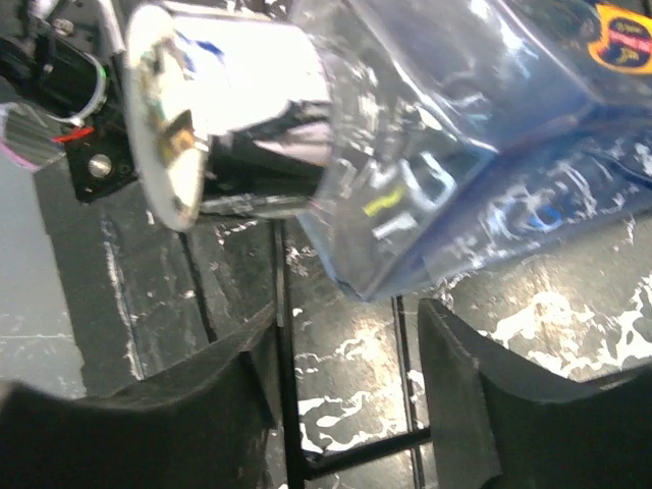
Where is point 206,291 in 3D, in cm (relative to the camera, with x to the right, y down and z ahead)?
(-9.5, 3.8, 36.3)

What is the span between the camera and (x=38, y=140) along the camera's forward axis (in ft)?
1.434

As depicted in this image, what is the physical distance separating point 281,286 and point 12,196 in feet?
0.952

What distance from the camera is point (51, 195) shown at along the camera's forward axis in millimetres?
421

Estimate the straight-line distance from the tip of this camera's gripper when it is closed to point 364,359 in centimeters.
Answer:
17.2

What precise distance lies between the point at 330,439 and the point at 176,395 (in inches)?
10.55

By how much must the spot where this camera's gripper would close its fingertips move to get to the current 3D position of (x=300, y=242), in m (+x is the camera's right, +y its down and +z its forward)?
(-0.029, -0.022, 0.188)

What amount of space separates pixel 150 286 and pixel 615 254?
1.143 feet

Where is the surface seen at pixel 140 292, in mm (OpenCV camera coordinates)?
(-153, 40, 378)

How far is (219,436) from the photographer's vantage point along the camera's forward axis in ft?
0.238

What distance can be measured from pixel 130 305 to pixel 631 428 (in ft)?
1.282

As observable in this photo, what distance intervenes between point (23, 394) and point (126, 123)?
41.2cm

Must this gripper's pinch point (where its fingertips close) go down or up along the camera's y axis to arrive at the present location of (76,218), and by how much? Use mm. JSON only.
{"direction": "up", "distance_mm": 44}

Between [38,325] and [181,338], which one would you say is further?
[38,325]

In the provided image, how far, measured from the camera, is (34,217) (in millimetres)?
424

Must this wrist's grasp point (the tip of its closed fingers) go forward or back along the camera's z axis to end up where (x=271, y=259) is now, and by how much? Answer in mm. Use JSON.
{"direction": "forward", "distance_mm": 194}

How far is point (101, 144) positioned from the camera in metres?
0.407

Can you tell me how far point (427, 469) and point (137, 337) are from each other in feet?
0.813

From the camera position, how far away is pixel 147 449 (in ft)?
0.172

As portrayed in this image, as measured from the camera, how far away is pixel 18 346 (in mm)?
407

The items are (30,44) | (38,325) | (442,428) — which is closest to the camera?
(442,428)

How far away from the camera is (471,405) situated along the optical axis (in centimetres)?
7.6

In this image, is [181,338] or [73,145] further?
[73,145]

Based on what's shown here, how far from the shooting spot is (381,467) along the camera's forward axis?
0.968ft

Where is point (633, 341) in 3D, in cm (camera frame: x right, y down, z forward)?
(19.0, 6.0, 25.7)

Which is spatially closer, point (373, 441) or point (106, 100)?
point (373, 441)

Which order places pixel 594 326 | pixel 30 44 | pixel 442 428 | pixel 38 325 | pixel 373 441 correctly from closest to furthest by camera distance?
pixel 442 428 → pixel 594 326 → pixel 373 441 → pixel 30 44 → pixel 38 325
